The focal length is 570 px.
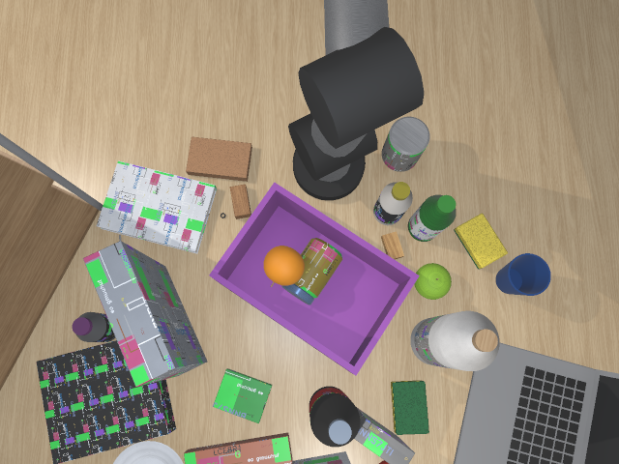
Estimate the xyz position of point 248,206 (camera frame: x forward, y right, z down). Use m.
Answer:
(1.092, -0.118, -0.049)

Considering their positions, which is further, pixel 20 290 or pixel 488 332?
pixel 20 290

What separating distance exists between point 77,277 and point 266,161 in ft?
1.41

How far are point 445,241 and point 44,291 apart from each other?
776 mm

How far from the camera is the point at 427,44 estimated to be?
1.19m

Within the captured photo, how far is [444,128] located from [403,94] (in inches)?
20.20

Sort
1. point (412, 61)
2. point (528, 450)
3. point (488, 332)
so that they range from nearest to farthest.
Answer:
1. point (412, 61)
2. point (488, 332)
3. point (528, 450)

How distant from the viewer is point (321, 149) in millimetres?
916

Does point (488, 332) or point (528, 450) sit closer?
point (488, 332)

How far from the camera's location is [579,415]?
1.04 meters

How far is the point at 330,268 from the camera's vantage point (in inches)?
40.74

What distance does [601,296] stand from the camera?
3.589ft

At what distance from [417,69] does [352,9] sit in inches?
4.54

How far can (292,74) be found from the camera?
1174 millimetres

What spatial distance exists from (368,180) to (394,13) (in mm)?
371

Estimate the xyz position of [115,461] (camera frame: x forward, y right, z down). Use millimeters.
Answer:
(1007, -347, 411)

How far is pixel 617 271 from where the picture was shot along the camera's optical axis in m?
1.10

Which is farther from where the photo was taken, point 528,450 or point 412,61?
point 528,450

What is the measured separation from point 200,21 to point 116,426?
32.25 inches

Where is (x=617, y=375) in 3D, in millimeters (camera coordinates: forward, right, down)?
(1020, 544, 254)

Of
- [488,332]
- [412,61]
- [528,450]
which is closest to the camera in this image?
[412,61]

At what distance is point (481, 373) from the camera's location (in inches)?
41.39

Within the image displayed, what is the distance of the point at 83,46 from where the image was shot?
3.875 feet
